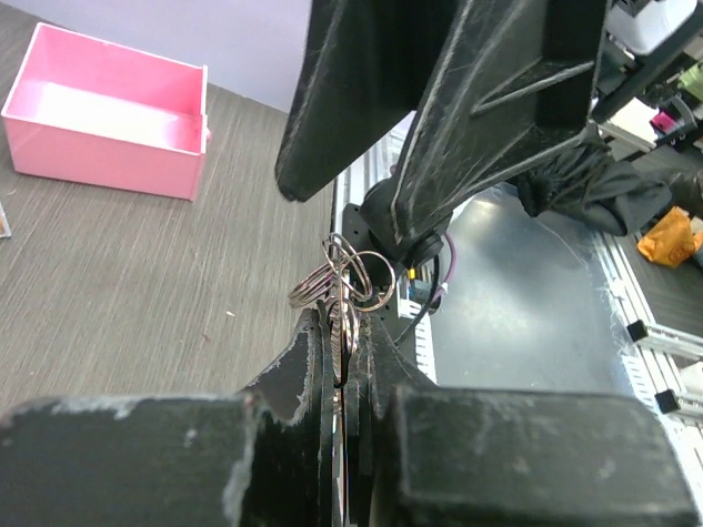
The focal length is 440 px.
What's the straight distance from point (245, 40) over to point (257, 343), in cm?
41.9 cm
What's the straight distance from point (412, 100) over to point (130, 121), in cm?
44.6 cm
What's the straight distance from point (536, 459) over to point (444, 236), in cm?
61.3 cm
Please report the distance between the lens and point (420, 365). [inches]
19.1 in
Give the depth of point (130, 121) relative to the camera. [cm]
50.9 cm
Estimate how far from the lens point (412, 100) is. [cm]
17.9 cm
